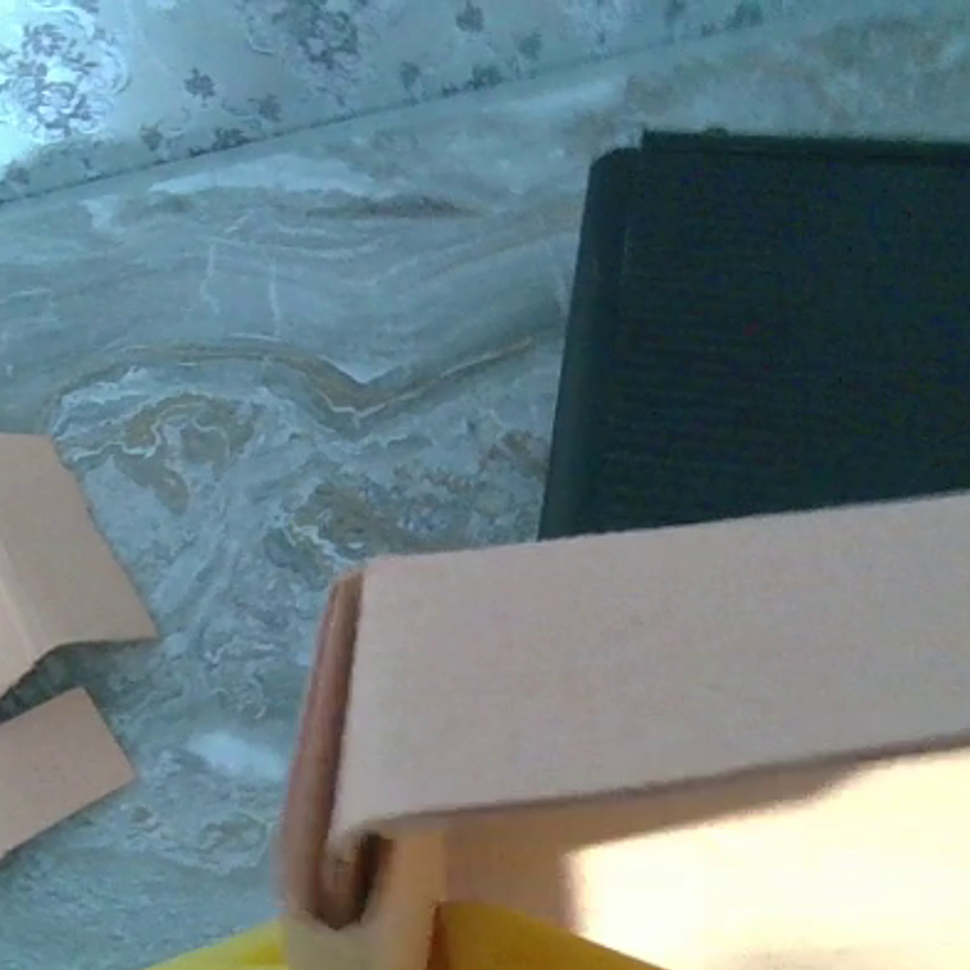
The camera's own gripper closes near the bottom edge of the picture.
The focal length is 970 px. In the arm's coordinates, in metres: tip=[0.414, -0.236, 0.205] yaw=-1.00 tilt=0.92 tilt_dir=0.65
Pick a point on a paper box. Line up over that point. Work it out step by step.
Paper box: pixel (763, 640)
Spot straight below the gripper: (393, 958)
Gap right in the image: about 0.028 m
Gap up in the image: about 0.014 m
Image right, in the arm's axes = (cos(yaw), sin(yaw)) = (cos(-1.00), sin(-1.00)) = (0.540, -0.841)
Image up, in the arm's axes = (-sin(yaw), cos(yaw)) = (0.841, 0.540)
Move = gap right * image right + gap up * image up = 0.028 * (0.540, -0.841) + 0.014 * (0.841, 0.540) = (0.027, -0.016) m
Goal = tip + move = (0.414, -0.236) + (0.027, -0.016) = (0.441, -0.252) m
Distance to move = sqrt(0.027^2 + (-0.016)^2) = 0.031 m
Lined up before the move (within 0.02 m)? 0.031 >= 0.02, so no
